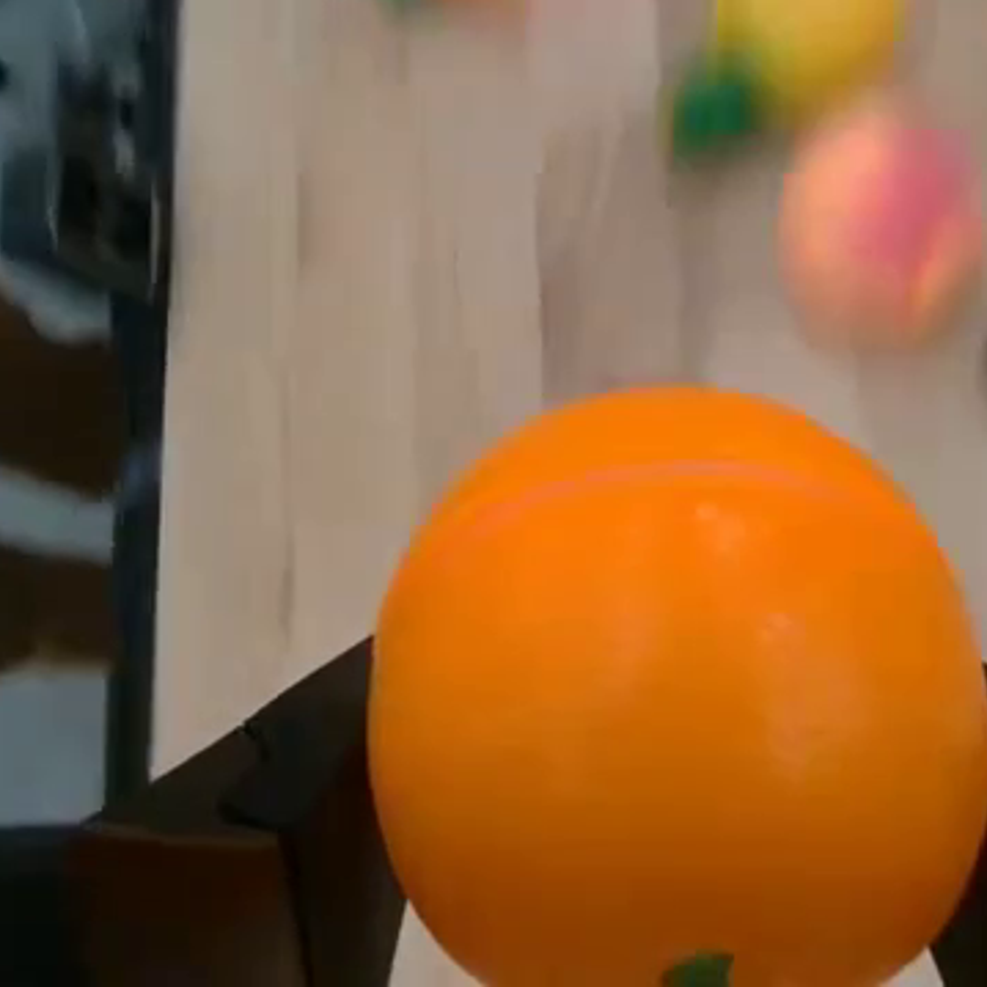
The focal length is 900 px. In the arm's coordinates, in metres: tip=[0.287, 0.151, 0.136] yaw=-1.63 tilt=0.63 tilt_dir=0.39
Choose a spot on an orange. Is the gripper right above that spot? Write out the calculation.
Orange: at (685, 743)
Where the gripper would land: (668, 650)
Offset right in the picture ≈ 0.012 m
Offset up in the picture ≈ -0.008 m
Picture right, in the arm's axes = (cos(yaw), sin(yaw)) = (cos(-1.63), sin(-1.63)) = (-0.059, -0.998)
Picture up, in the arm's axes = (-sin(yaw), cos(yaw)) = (0.998, -0.059)
Move = offset right · picture right + offset up · picture up = 0.012 · (-0.059, -0.998) + (-0.008) · (0.998, -0.059) = (-0.009, -0.012) m
New position = tip + move = (0.287, 0.151) + (-0.009, -0.012) = (0.278, 0.139) m
Length of the move = √((-0.009)² + (-0.012)²) = 0.015 m
Lined up (within 0.02 m)? 0.015 < 0.02, so yes
